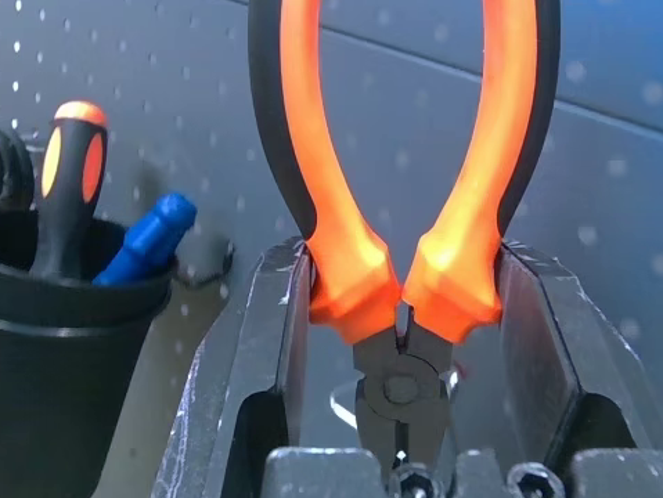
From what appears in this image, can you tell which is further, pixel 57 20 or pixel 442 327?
pixel 57 20

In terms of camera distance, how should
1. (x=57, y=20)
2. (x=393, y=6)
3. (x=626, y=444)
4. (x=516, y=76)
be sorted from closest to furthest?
(x=626, y=444)
(x=516, y=76)
(x=393, y=6)
(x=57, y=20)

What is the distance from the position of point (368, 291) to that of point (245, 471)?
0.167 ft

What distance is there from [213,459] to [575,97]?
0.509ft

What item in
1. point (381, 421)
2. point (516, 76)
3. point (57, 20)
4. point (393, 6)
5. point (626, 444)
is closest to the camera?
point (626, 444)

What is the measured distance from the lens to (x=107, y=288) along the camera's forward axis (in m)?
0.20

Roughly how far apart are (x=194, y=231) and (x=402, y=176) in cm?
12.3

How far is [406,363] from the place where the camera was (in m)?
0.14

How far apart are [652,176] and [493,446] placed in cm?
11.4

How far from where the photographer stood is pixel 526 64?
0.345 feet

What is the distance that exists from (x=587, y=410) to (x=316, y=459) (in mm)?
46

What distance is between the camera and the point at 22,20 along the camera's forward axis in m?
0.34

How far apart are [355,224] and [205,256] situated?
177 mm

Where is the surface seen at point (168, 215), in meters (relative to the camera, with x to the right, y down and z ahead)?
(-0.069, -0.014, 0.234)

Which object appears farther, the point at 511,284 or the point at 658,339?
the point at 658,339

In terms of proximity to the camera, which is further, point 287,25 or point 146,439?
point 146,439

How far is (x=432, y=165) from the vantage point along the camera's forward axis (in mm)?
205

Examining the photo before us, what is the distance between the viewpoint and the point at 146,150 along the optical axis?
0.30 meters

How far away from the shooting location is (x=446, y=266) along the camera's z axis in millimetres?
121

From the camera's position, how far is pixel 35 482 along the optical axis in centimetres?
22.5

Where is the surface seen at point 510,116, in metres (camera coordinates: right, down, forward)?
(0.036, -0.027, 0.109)

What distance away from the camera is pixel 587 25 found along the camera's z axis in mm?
166

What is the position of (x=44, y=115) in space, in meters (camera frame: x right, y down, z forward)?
(-0.178, -0.083, 0.345)
